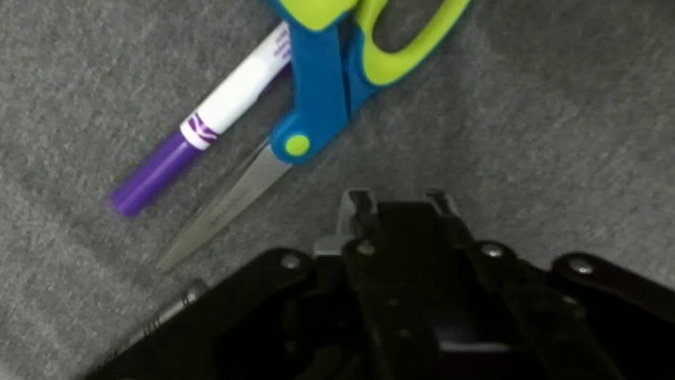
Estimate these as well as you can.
which is nearer, the white-and-purple marker at 239,89 or the surface at 32,271
Answer: the white-and-purple marker at 239,89
Would you say the surface at 403,156 is behind the surface at 420,324, depth-wise, from the camera's view? Yes or no?
Answer: yes
Give an estimate of the distance between the white-and-purple marker at 239,89 and the surface at 420,324. (Unit: cm) Roughly is fine.
Answer: 14cm
Report the depth value at the surface at 508,206. (Unit: cm) Roughly is fine.
Answer: 24cm
How far off is the surface at 336,157 from whoever took this picture, in cm? Roughly is fine.
Answer: 23cm
Can you estimate how far the surface at 508,206 is from the surface at 359,95, in cm? Roughly is fine.
Answer: 9cm
Depth to the surface at 555,134, please. (Unit: cm) Roughly is fine.
Answer: 23cm
